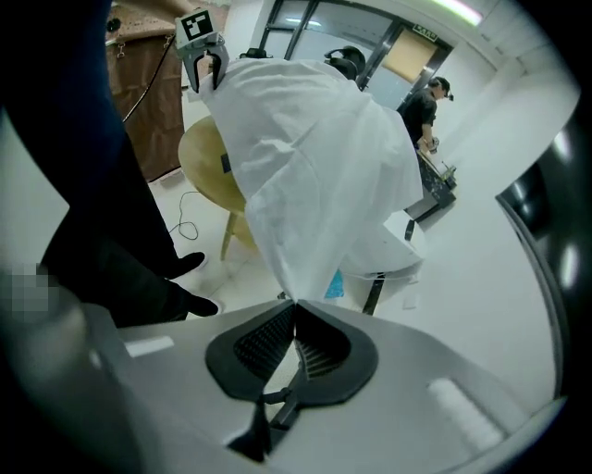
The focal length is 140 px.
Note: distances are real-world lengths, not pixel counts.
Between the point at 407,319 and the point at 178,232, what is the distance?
5.049ft

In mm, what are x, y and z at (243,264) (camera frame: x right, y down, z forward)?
(-340, 208, 854)

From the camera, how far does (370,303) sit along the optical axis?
941 millimetres

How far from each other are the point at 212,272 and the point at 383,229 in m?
1.084

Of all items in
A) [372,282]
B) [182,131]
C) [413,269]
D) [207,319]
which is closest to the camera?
[207,319]

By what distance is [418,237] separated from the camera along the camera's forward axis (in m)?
0.782

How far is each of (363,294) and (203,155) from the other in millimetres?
1266

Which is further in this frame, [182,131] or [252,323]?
[182,131]

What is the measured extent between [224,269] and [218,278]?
62 mm

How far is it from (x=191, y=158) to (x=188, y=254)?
76.9 centimetres

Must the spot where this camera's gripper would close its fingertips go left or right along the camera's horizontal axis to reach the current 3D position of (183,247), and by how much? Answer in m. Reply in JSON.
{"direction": "left", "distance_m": 0.743}

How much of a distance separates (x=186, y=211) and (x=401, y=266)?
1.592 metres

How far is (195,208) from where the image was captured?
2.989ft

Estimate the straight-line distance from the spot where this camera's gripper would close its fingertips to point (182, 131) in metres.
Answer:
1.156

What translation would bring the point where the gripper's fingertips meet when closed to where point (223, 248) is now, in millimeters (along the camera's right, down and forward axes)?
(-403, 40, 620)

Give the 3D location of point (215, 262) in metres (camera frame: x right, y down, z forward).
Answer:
(-0.513, 0.194, 0.807)

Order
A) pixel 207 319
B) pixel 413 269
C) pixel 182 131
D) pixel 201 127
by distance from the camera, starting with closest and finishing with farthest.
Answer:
pixel 207 319
pixel 201 127
pixel 182 131
pixel 413 269

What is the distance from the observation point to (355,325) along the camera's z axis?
6.2cm

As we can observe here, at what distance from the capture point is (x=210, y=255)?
32.05 inches

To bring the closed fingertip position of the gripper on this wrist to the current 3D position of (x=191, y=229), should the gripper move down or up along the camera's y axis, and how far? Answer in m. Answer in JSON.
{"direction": "up", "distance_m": 0.073}

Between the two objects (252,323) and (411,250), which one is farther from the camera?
(411,250)

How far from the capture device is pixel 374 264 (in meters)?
0.958

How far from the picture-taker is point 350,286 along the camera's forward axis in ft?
3.322

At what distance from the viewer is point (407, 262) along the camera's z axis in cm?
76.7

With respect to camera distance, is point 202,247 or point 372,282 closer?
point 202,247

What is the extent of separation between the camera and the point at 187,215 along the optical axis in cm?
87.3

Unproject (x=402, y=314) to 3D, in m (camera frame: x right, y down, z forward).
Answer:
(0.625, 0.485, 0.635)
